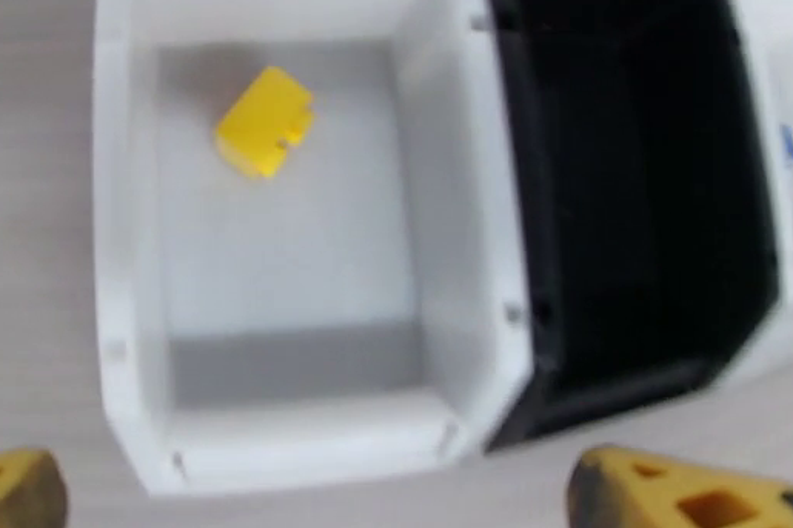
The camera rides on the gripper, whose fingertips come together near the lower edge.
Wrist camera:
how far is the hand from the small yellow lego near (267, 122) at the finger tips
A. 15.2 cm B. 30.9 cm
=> A
